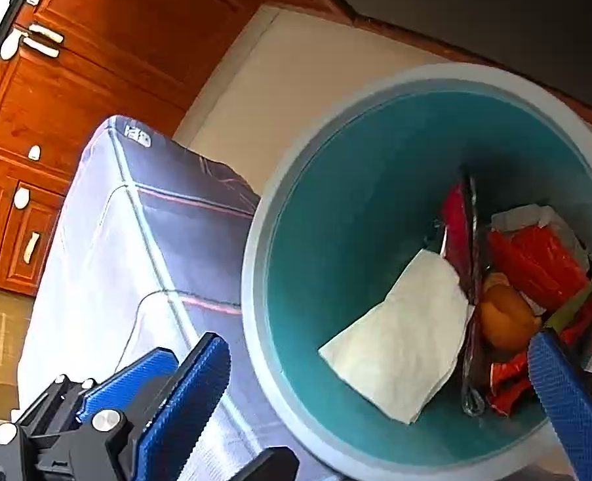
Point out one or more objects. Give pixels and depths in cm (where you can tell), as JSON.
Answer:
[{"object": "teal trash bin", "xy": [318, 264], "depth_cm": 31.3}, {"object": "white paper napkin", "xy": [400, 340]}, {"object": "orange peel", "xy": [506, 315], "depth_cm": 26.8}]

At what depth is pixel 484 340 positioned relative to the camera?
10.79 inches

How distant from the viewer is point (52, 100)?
960mm

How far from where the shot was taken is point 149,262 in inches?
10.82

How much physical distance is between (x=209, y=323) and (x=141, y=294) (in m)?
0.05

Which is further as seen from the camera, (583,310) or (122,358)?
(122,358)

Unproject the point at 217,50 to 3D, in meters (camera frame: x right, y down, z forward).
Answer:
(-0.264, -0.579, 1.152)

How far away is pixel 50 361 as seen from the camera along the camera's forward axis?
433 mm

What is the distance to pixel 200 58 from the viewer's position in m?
1.14

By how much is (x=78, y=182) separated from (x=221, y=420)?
42.3 centimetres

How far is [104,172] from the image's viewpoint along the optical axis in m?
0.41

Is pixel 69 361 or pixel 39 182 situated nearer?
pixel 69 361

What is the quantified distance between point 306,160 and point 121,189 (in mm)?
186

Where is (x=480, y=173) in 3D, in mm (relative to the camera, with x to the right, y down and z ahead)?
(141, -52, 286)

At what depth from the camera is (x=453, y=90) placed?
8.01 inches

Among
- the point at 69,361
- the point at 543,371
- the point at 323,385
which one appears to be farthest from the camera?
the point at 69,361

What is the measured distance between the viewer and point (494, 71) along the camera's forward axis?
17.7 cm

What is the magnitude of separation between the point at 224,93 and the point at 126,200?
3.047 feet
